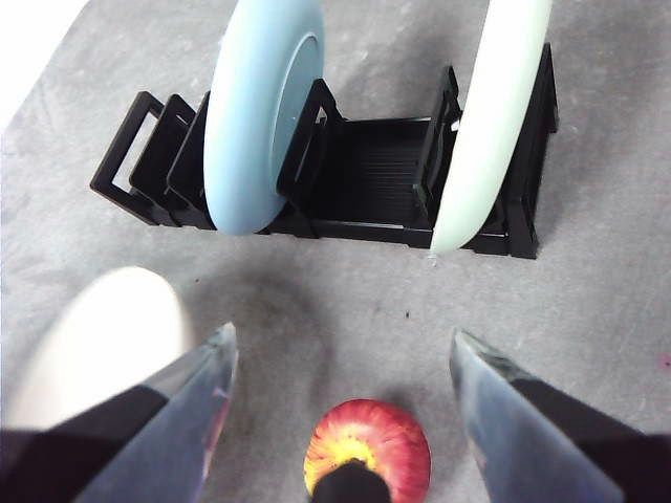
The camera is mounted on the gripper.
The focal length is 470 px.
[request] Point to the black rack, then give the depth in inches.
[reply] <346, 179>, 16.6in
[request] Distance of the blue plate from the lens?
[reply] 11.2in
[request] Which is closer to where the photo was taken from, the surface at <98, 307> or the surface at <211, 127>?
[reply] the surface at <211, 127>
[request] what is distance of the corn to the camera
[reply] no corn in view
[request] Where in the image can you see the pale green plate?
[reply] <493, 114>
